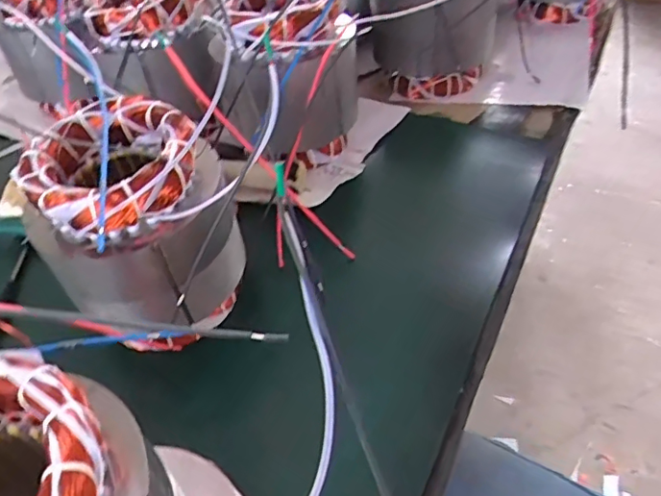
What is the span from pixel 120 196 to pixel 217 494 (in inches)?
8.61

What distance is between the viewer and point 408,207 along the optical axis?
2.017 feet

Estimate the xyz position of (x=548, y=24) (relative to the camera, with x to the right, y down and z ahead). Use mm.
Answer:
(335, -345, 861)

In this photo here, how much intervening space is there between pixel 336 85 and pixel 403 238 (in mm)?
182

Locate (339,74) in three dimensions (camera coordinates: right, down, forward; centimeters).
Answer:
(0.9, -18.7, 58.7)

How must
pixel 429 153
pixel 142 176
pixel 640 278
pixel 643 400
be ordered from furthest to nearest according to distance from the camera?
pixel 640 278 > pixel 643 400 > pixel 429 153 > pixel 142 176

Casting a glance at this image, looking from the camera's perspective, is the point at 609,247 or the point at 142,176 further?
the point at 609,247

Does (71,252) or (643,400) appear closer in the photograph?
(71,252)

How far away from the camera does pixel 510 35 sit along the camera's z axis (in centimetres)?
82.2

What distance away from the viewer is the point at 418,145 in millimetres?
648

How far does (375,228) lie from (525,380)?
0.819 meters

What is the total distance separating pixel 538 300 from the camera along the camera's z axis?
135.5 centimetres

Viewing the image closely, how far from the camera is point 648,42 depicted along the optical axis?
7.922 ft

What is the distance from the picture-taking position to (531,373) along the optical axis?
1.258m

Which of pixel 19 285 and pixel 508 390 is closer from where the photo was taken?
pixel 19 285

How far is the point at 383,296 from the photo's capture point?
1.799 ft

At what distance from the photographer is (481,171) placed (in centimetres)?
63.1

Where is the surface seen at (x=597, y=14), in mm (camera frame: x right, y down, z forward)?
(368, -323, 777)

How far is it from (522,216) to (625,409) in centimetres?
82.2

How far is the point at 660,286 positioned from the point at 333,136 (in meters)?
1.168

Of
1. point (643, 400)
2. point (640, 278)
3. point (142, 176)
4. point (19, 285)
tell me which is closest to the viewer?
point (142, 176)

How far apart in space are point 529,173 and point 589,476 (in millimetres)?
816

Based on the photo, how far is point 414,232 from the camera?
1.948 ft
